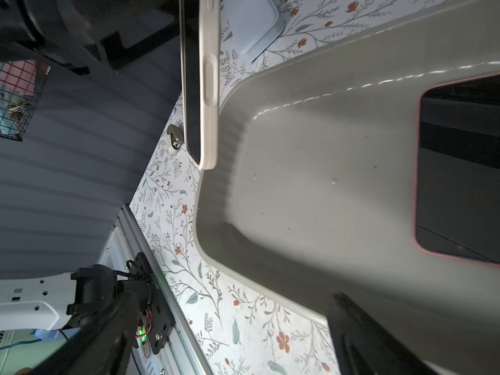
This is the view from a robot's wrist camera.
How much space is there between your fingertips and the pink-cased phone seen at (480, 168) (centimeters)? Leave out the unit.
22.7
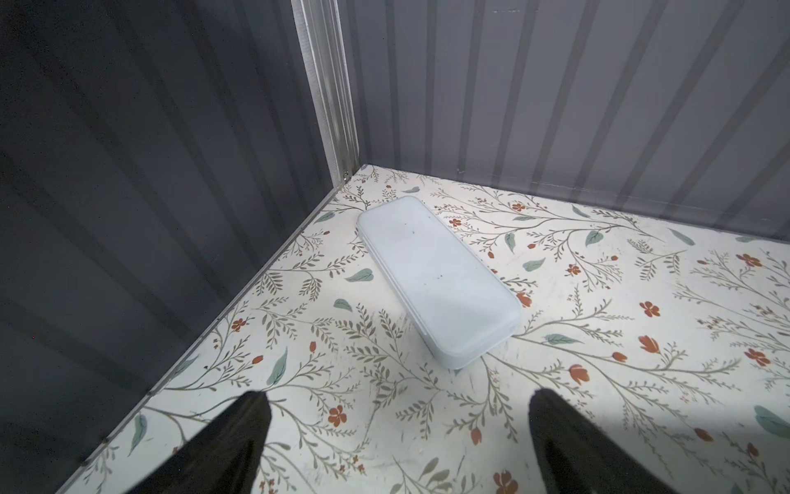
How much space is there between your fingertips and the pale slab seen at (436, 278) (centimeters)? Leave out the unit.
18.3
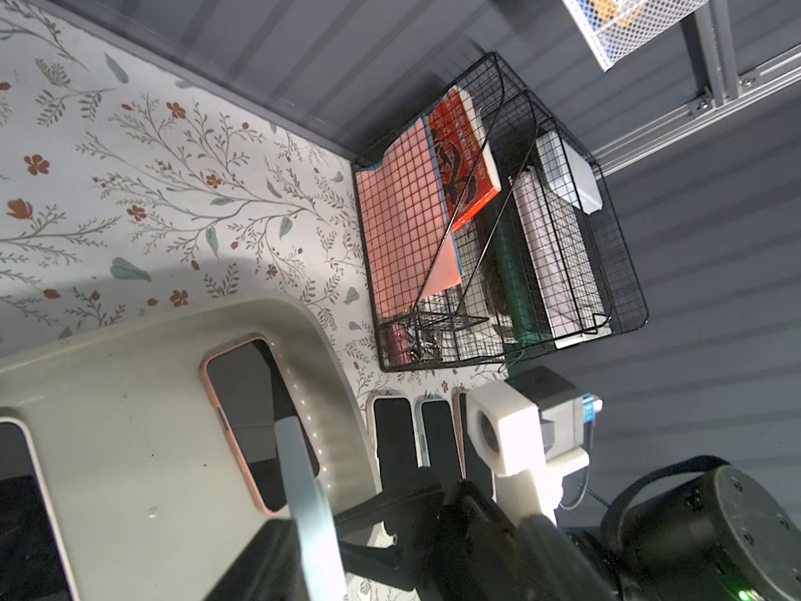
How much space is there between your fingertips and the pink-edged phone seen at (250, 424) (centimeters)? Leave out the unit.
33.6
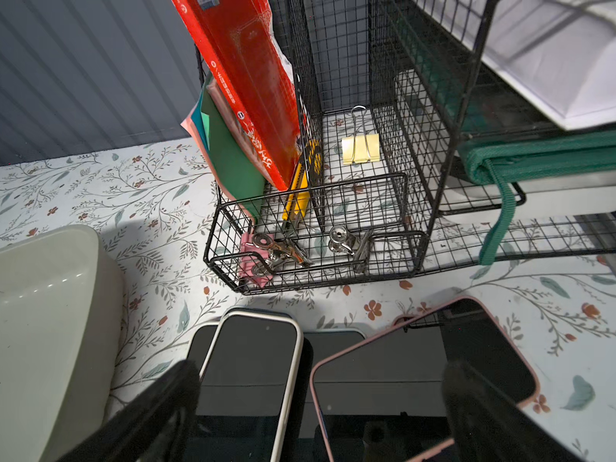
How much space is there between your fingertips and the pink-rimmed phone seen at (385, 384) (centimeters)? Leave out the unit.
13.8
